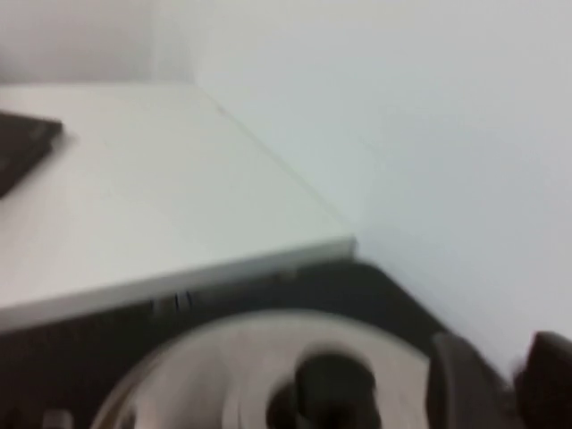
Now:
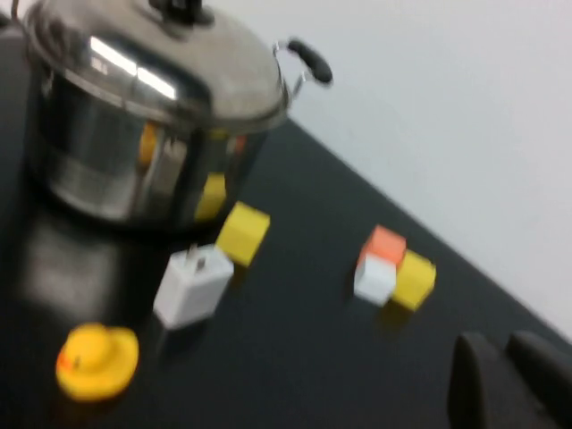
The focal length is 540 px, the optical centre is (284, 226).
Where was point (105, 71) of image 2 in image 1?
out of view
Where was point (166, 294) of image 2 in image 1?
out of view
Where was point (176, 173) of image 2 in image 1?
out of view
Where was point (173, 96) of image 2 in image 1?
out of view
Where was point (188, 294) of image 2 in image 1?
out of view
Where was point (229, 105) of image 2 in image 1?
out of view
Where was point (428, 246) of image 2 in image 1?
out of view
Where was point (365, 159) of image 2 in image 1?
out of view
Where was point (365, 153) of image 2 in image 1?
out of view
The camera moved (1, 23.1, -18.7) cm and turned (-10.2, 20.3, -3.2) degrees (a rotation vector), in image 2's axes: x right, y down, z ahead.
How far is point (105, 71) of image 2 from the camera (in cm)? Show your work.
In image 1: out of view, so can't triangulate
Depth ~ 38.3 cm
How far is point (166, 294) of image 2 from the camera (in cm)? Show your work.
In image 1: out of view, so can't triangulate
Depth ~ 41.1 cm
